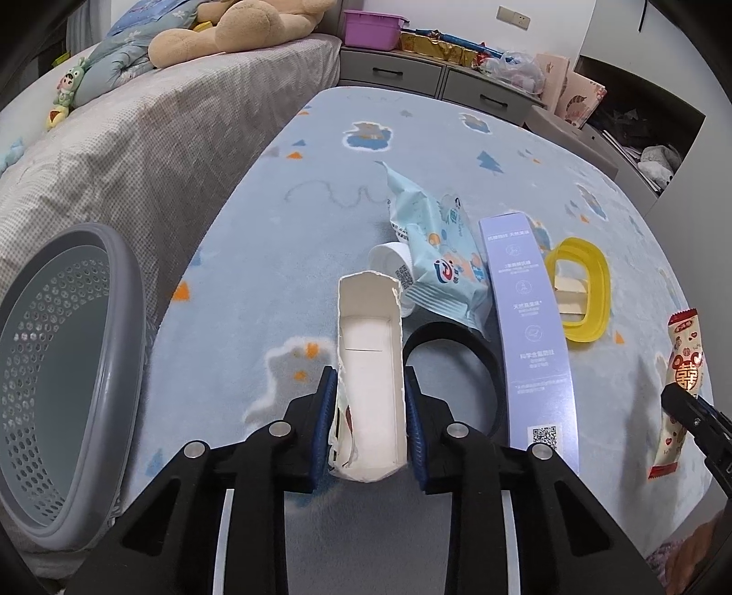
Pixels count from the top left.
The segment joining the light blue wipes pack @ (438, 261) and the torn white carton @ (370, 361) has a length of 0.053 metres.
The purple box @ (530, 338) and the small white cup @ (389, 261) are 0.079 metres apart.
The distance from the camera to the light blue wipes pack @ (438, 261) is 0.120 metres.
